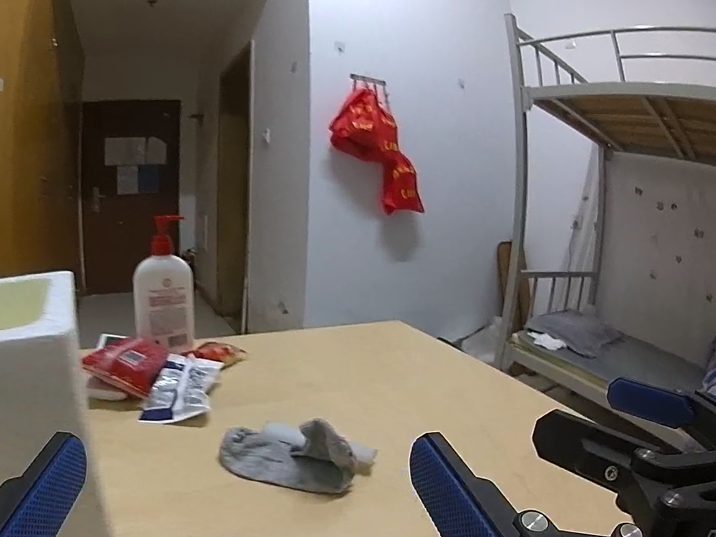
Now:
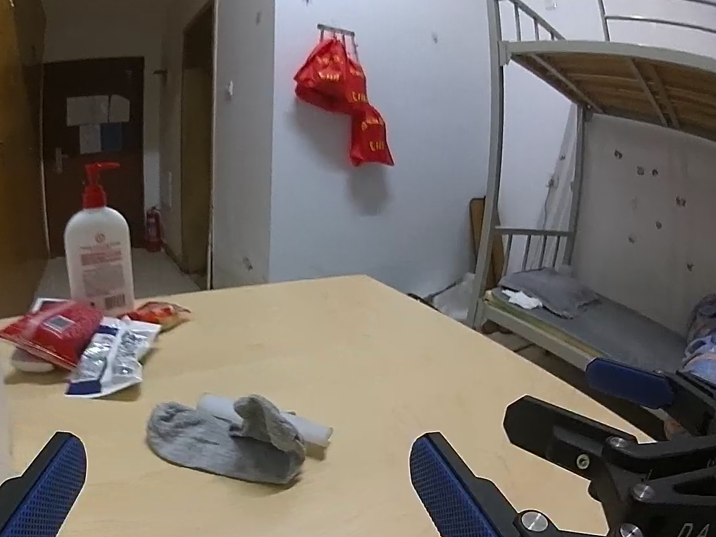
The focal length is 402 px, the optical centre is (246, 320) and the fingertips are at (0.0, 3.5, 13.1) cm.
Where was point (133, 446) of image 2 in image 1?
[207, 463]
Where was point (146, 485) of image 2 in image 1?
[220, 494]
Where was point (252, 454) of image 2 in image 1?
[311, 470]
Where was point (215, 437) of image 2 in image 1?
[279, 456]
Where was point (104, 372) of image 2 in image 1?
[175, 402]
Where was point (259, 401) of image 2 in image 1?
[321, 424]
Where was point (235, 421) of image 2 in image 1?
[296, 443]
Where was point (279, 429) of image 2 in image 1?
[337, 446]
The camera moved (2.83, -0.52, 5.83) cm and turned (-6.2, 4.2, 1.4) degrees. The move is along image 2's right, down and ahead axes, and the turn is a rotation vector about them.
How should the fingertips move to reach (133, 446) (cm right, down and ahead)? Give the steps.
Match in image 1: (207, 463)
Lens distortion: too large to triangulate
Depth by eye ≈ 28.4 cm
Right of the camera ≈ -8.6 cm
Down from the camera ≈ 9.5 cm
From the fingertips = (right, down, depth) − fingertips = (-8.6, 9.5, 28.4) − (0.0, 3.5, 13.1) = (-8.6, 6.0, 15.3) cm
Would closing now pinch that exact spot? no
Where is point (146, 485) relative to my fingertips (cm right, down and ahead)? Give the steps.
Match in image 1: (220, 494)
Lens distortion: too large to triangulate
Depth by eye ≈ 24.9 cm
Right of the camera ≈ -6.7 cm
Down from the camera ≈ 11.1 cm
From the fingertips = (right, down, depth) − fingertips = (-6.7, 11.1, 24.9) − (0.0, 3.5, 13.1) = (-6.7, 7.6, 11.8) cm
Would closing now pinch that exact spot? no
